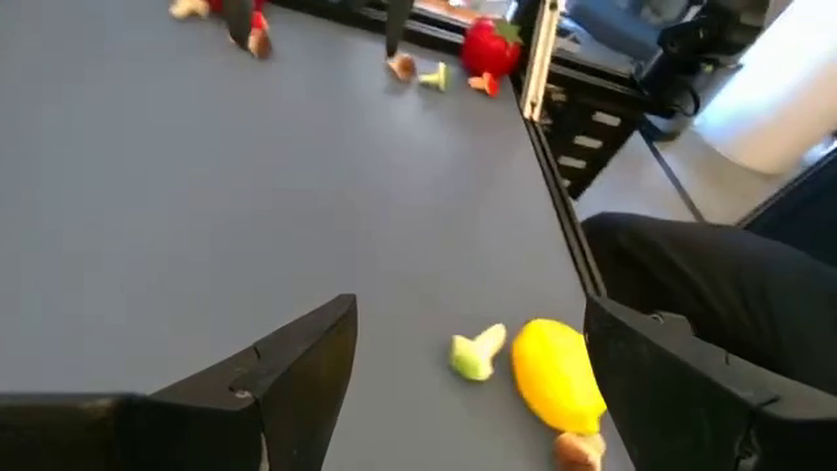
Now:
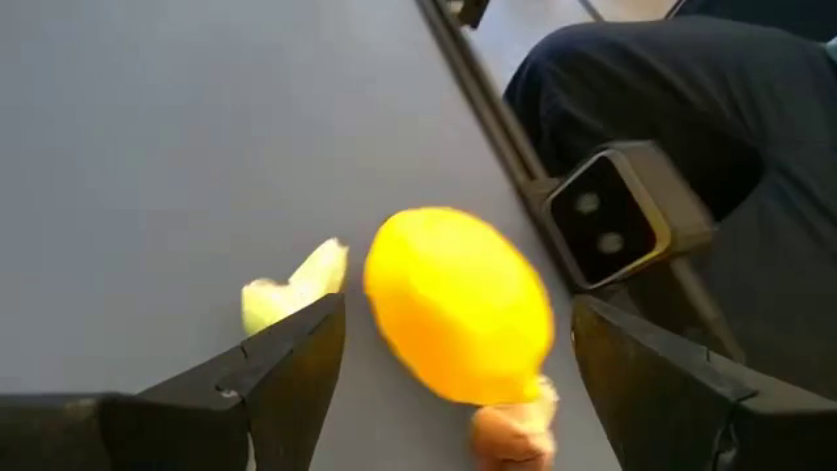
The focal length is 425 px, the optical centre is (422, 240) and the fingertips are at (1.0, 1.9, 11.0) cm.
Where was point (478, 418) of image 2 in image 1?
[560, 439]
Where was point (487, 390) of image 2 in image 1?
[571, 420]
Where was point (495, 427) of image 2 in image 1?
[569, 447]
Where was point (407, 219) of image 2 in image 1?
[539, 324]
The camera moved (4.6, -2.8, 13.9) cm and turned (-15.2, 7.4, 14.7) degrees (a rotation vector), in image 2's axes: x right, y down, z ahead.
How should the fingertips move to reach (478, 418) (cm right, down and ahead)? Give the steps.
In image 1: (560, 439)
Lens distortion: small
Without the rotation = (560, 439) rotated by (15.2, -7.4, -14.7) degrees = (521, 281)
Shift in y = 281 - 418 = -137 px
Pixels from centre = 281 - 240 = 41 px
Depth = (focal length * move down - pixels from centre * move ahead) / shift = (425 * (-2.8) - 41 * 13.9) / (-137) = (-1190 - 569.9) / (-137) = -1759.9 / (-137) = 12.8 cm
Right of the camera = (x - centre x) * depth / focal length = (478 - 422) * 12.8 / 425 = 1.7 cm
Down from the camera = (y - centre y) * depth / focal length = (418 - 240) * 12.8 / 425 = 5.4 cm
From the fingertips = (right, down, depth) - fingertips = (1.7, 5.4, 12.8) - (1.0, 1.9, 11.0) = (0.7, 3.5, 1.8) cm
Between the fingers? no
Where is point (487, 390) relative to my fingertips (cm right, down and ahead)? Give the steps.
In image 1: (571, 420)
Lens distortion: small
Without the rotation = (571, 420) rotated by (15.2, -7.4, -14.7) degrees = (528, 263)
Shift in y = 263 - 390 = -127 px
Pixels from centre = 263 - 240 = 23 px
Depth = (focal length * move down - pixels from centre * move ahead) / shift = (425 * (-2.8) - 23 * 13.9) / (-127) = (-1190 - 319.7) / (-127) = -1509.7 / (-127) = 11.9 cm
Right of the camera = (x - centre x) * depth / focal length = (487 - 422) * 11.9 / 425 = 1.8 cm
Down from the camera = (y - centre y) * depth / focal length = (390 - 240) * 11.9 / 425 = 4.2 cm
From the fingertips = (right, down, depth) - fingertips = (1.8, 4.2, 11.9) - (1.0, 1.9, 11.0) = (0.8, 2.3, 0.9) cm
Between the fingers? no
